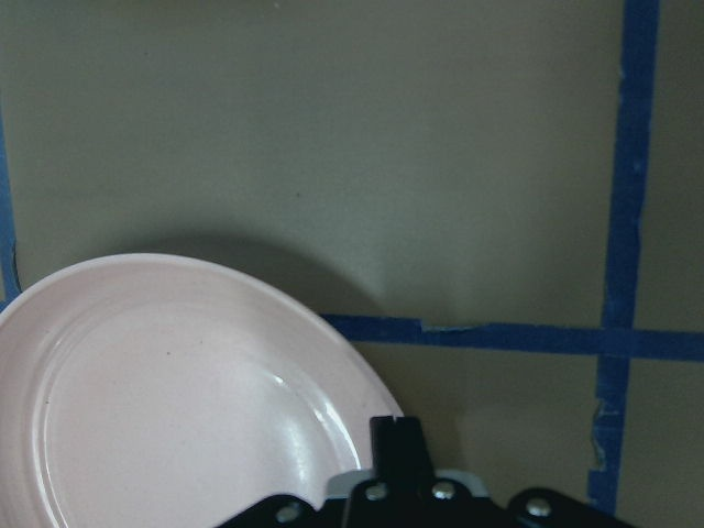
the pink plate at pixel (165, 406) camera depth = 0.206 m
measured distance the spot at (61, 215) to the pink plate at pixel (165, 406) = 0.090 m
distance from camera to the spot at (362, 505) = 0.109 m
